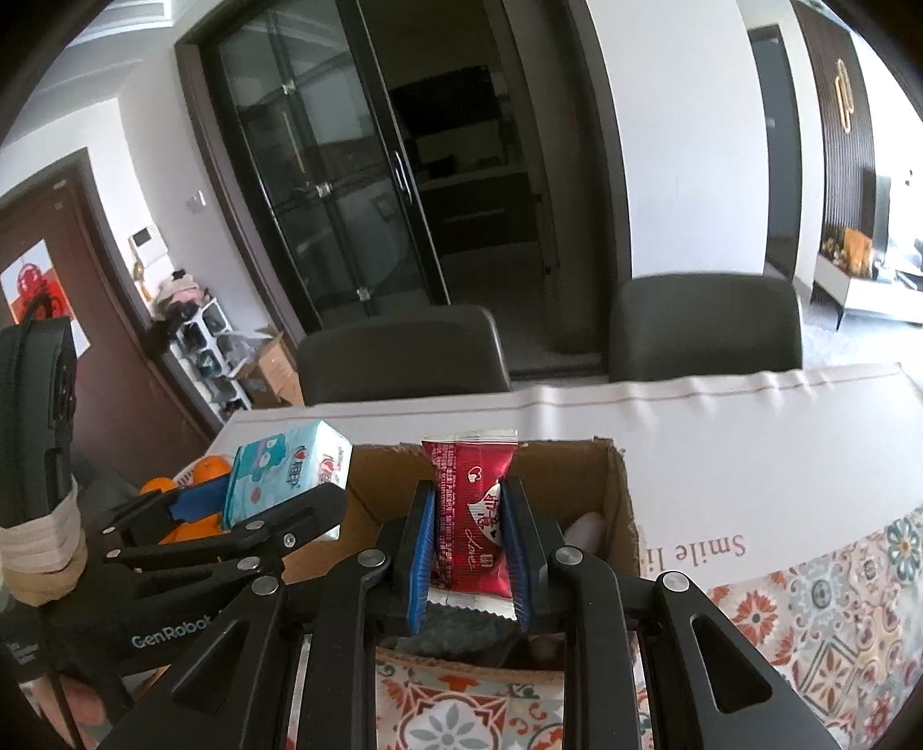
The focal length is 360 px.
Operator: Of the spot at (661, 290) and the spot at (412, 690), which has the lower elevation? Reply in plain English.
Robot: Of the spot at (661, 290) and the spot at (412, 690), the spot at (412, 690) is lower.
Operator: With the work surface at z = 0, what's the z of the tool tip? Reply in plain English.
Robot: To bring its tips level with the work surface, the hand must descend 22.6 cm.
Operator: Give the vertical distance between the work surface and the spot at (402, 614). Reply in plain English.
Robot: Relative to the work surface, the height of the spot at (402, 614) is 26.1 cm.
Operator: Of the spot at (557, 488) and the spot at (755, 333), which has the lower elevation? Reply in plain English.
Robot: Of the spot at (557, 488) and the spot at (755, 333), the spot at (755, 333) is lower.
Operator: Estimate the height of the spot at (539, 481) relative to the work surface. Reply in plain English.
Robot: Measured up from the work surface, the spot at (539, 481) is at 11.5 cm.
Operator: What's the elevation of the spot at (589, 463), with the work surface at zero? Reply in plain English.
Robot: The spot at (589, 463) is 13.4 cm above the work surface.
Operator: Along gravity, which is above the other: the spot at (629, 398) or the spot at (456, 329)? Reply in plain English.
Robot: The one that's higher is the spot at (456, 329).
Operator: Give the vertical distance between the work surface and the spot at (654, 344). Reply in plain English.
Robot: The spot at (654, 344) is 2.7 cm above the work surface.
